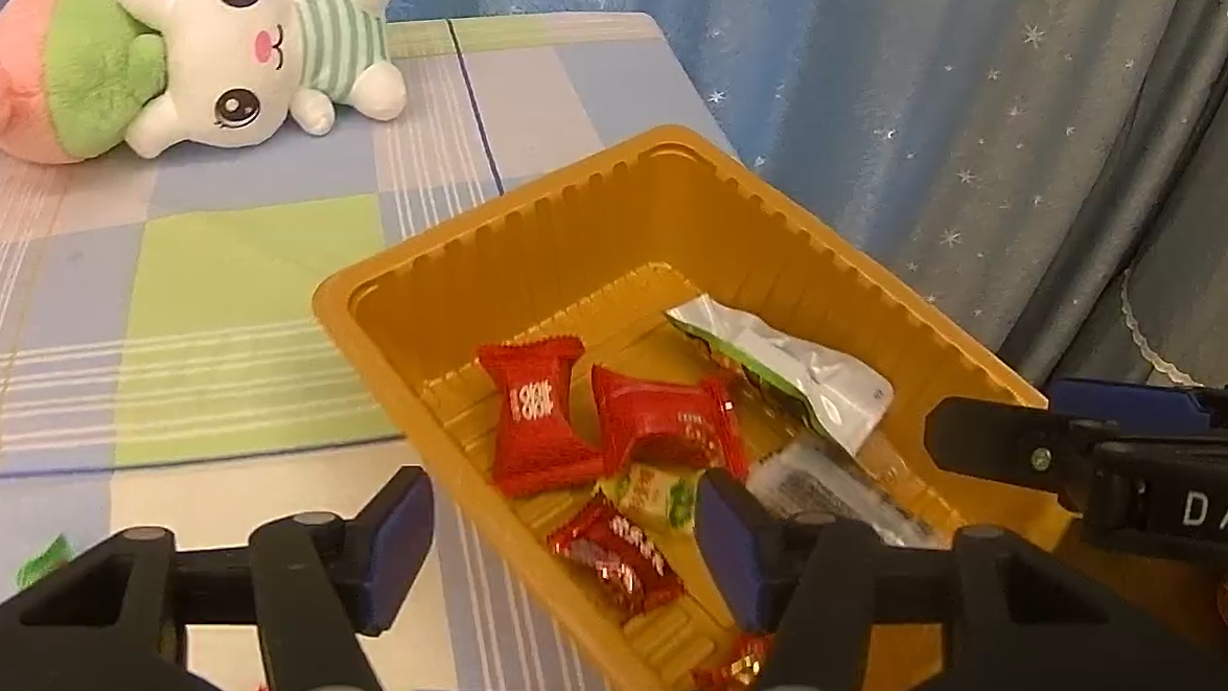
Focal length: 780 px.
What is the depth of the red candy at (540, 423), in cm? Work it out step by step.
Actual span ≈ 6.2 cm
Edge pixels: (530, 343), (549, 488)
Span in pixels = √((549 - 530)² + (488 - 343)²) = 146 px
Distance from the camera = focal length · actual span / span in pixels = 780 · 6.2 / 146 = 33.1 cm
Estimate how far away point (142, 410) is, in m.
0.334
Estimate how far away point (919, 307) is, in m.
0.320
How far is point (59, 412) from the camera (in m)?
0.327
